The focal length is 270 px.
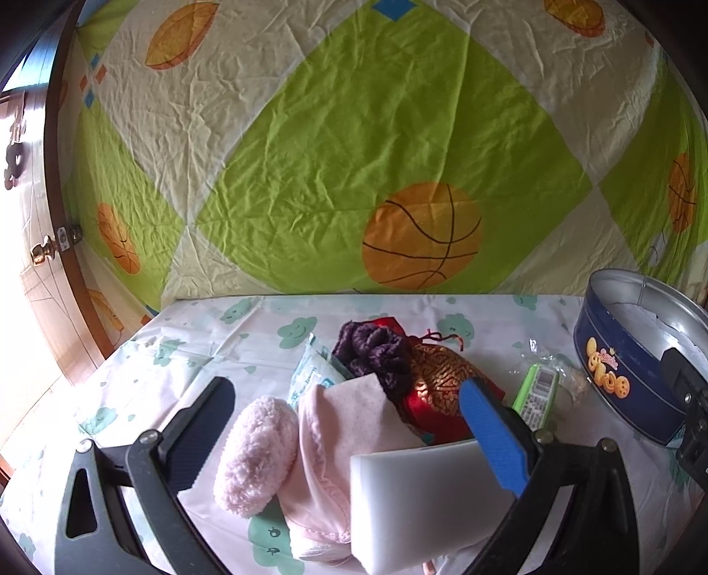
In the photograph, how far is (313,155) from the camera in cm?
26.5

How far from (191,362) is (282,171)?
0.819 ft

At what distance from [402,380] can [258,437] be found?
0.309 feet

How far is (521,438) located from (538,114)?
0.324 m

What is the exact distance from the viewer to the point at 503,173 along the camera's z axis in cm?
23.7

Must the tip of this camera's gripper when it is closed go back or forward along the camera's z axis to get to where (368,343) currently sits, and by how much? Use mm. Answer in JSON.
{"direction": "forward", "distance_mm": 44}

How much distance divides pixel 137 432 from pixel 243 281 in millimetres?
264

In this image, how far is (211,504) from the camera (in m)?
0.134

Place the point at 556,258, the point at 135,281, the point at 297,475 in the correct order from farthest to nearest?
the point at 135,281, the point at 556,258, the point at 297,475

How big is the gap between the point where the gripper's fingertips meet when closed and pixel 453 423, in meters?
0.081

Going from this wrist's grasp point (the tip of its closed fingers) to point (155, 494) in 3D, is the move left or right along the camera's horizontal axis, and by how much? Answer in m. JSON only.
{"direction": "left", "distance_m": 0.046}

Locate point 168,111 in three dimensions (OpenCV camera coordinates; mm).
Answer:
(-249, -269, 246)

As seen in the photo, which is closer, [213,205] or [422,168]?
[422,168]

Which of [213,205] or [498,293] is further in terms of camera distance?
[498,293]

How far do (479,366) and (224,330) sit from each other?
1.039ft

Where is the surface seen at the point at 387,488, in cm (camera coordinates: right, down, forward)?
(1.7, 7.9, 9.4)

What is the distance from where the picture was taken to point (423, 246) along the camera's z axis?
1.012 feet

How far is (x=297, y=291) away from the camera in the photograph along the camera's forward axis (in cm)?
39.1

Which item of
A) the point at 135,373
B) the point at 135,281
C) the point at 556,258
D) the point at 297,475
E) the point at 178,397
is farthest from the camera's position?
the point at 135,281

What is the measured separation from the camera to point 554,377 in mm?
143

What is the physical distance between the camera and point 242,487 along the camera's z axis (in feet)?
0.347

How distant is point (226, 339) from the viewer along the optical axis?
0.324m

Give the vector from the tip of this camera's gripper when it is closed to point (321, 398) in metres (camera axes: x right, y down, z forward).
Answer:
(-0.014, 0.018, 0.011)

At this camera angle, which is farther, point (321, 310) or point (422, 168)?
point (321, 310)

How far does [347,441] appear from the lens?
0.127m

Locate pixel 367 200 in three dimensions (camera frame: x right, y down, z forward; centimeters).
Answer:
(2.3, -11.2, 28.3)

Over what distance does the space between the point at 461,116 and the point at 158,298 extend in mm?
597
